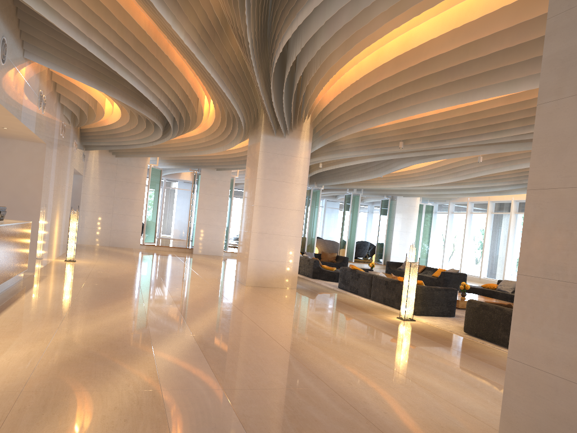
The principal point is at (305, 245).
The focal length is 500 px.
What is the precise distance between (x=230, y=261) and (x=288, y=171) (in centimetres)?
764

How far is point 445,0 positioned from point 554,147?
293cm

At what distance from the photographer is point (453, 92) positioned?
7173 millimetres

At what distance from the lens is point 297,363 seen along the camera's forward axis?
17.3 feet

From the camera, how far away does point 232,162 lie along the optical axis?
732 inches

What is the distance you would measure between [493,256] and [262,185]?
43.0ft

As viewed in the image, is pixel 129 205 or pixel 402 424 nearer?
pixel 402 424

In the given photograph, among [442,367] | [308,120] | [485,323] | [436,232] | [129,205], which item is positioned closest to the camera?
[442,367]

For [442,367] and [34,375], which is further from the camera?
[442,367]

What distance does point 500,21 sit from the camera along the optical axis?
5531 mm

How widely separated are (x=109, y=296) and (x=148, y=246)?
1251 centimetres

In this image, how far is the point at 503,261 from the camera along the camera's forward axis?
67.0ft

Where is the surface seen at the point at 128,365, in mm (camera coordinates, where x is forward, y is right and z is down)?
(4607, -1632, 1108)

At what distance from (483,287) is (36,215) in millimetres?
11460

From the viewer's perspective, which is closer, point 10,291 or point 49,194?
point 10,291

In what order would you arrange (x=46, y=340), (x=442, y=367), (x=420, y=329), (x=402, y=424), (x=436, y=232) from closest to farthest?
1. (x=402, y=424)
2. (x=46, y=340)
3. (x=442, y=367)
4. (x=420, y=329)
5. (x=436, y=232)

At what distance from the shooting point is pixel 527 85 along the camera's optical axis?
642 cm

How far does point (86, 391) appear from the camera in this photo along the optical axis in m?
3.84

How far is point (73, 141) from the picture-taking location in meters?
14.6

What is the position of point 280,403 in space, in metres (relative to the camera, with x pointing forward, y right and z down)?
(4.02, -0.21, 1.28)

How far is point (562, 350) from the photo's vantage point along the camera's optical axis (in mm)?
3276

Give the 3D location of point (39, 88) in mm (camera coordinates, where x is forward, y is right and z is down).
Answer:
(8793, -4682, -2754)

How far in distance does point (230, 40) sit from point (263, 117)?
14.6ft
